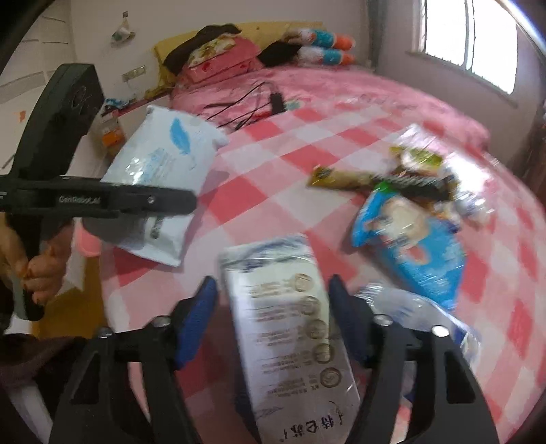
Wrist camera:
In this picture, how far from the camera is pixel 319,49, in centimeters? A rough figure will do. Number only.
145
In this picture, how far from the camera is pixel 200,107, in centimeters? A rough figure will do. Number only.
79
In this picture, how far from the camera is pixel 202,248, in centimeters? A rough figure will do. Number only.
17
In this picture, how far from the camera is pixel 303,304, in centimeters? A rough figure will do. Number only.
10
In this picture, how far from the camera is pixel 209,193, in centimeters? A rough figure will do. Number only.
22
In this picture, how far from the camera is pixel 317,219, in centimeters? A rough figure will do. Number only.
18
